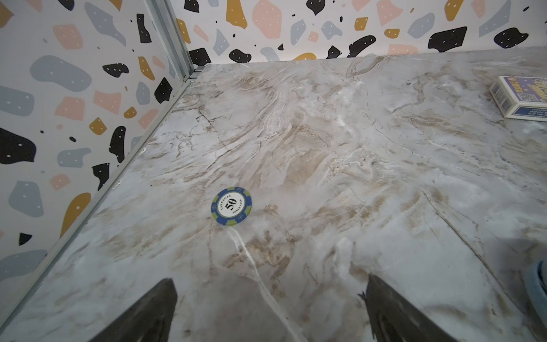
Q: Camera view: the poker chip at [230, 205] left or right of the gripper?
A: left
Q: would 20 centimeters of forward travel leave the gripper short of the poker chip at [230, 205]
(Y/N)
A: N
